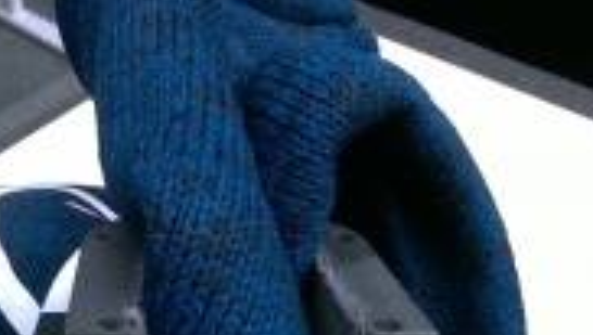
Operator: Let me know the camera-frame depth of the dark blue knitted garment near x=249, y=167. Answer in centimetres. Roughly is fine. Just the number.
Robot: 9
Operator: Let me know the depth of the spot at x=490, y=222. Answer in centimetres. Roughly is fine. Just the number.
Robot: 12
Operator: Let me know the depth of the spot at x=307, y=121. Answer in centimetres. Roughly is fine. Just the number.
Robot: 10
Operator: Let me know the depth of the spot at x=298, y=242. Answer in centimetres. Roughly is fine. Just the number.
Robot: 9
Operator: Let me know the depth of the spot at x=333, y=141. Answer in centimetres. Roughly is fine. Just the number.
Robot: 10
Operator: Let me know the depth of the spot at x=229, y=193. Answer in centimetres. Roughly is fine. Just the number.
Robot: 9
